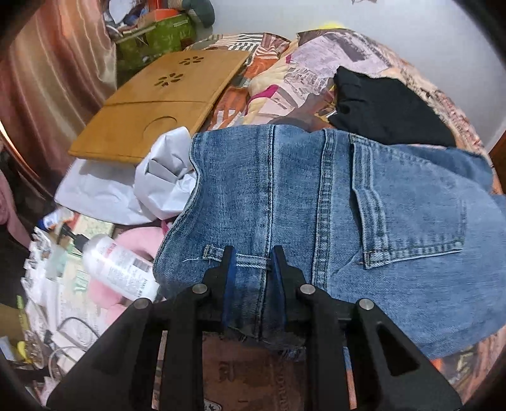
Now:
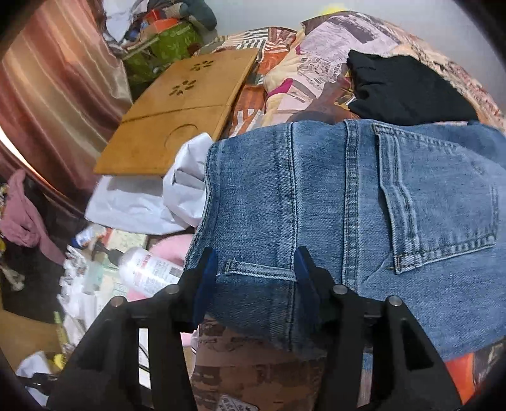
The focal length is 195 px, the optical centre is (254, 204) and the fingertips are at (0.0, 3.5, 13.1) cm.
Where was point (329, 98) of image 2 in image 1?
[310, 108]
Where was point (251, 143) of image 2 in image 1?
[234, 137]
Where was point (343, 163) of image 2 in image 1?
[319, 165]
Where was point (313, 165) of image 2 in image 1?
[290, 163]
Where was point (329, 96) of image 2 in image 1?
[310, 107]
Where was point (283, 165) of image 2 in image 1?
[263, 159]
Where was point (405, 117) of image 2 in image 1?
[382, 135]
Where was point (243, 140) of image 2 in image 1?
[227, 133]
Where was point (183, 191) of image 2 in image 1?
[154, 182]
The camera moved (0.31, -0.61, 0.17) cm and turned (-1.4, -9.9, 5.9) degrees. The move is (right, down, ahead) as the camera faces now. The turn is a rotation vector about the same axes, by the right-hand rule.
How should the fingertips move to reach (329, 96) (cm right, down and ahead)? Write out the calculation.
In image 1: (310, 107)
Lens distortion: too large to triangulate
Depth ~ 24.5 cm
Right of the camera ~ 11.3 cm
Down from the camera ~ -16.2 cm
Offset = (right, down, depth) - fingertips = (11.3, -16.2, 24.5) - (0.0, 3.5, 13.1) = (11.3, -19.7, 11.4) cm
Between the fingers? no
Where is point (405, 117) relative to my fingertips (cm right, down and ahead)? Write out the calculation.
In image 1: (382, 135)
Lens distortion: too large to triangulate
Depth ~ 18.8 cm
Right of the camera ~ 21.1 cm
Down from the camera ~ -12.1 cm
Offset = (right, down, depth) - fingertips = (21.1, -12.1, 18.8) - (0.0, 3.5, 13.1) = (21.1, -15.6, 5.7) cm
Between the fingers? no
